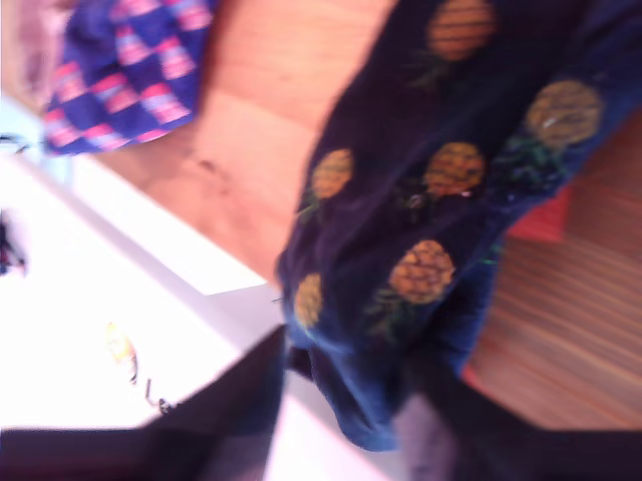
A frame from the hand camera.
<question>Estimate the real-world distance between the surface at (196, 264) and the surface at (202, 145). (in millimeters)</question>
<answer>roughly 73 millimeters</answer>
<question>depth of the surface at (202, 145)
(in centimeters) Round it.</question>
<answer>roughly 26 centimeters</answer>
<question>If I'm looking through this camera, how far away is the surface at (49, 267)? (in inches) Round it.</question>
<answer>roughly 15 inches</answer>
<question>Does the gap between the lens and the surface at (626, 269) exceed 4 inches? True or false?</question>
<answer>true</answer>
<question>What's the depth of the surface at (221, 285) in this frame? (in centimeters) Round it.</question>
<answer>roughly 27 centimeters</answer>
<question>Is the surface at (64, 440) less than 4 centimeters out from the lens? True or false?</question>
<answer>false</answer>
